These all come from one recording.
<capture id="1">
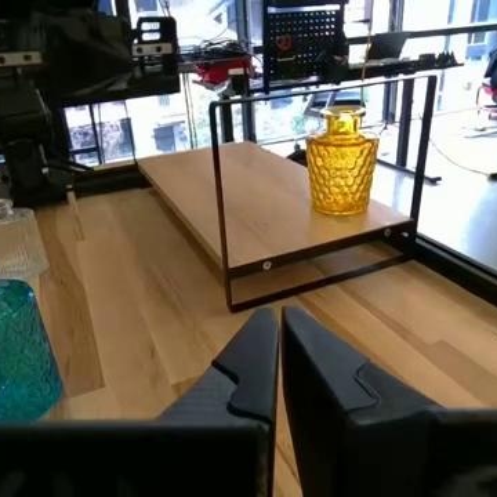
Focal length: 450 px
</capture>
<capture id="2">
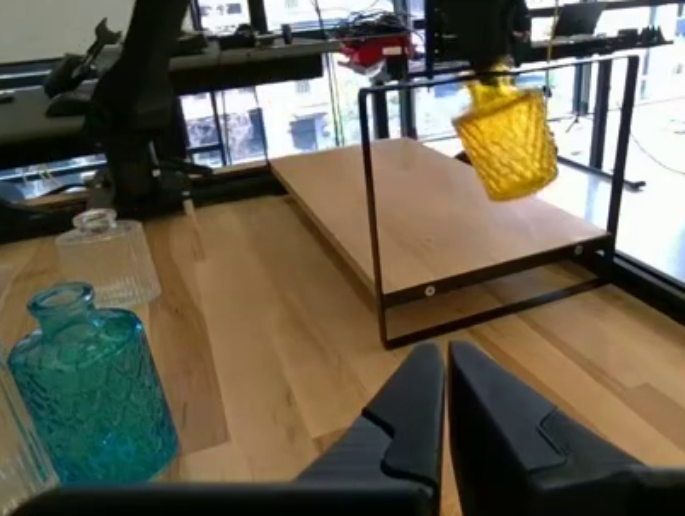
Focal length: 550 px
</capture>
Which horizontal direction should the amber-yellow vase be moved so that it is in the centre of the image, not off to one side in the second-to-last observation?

Left.

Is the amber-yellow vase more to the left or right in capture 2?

Right.

